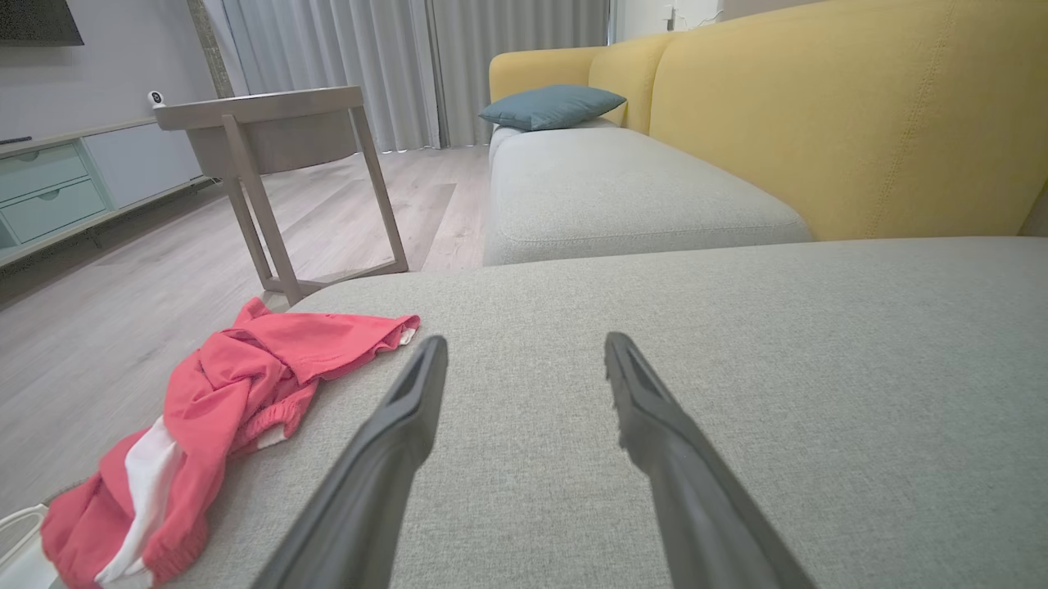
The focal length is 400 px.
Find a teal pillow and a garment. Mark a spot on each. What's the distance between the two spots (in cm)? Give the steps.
Teal pillow: pixel (554, 107), depth ≈ 159.7 cm
Garment: pixel (125, 526), depth ≈ 20.1 cm
Gap across the image ≈ 99.8 cm
Depth gap = 159.7 - 20.1 = 139.6 cm
Straight-line distance = sqrt(gap across the image^2 + depth gap^2) = sqrt(99.8^2 + 139.6^2) = 171.6 cm
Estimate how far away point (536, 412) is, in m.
0.263
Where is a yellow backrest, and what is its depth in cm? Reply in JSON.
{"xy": [864, 103], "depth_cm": 59.0}
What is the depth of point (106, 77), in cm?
202.4
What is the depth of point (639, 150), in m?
1.108
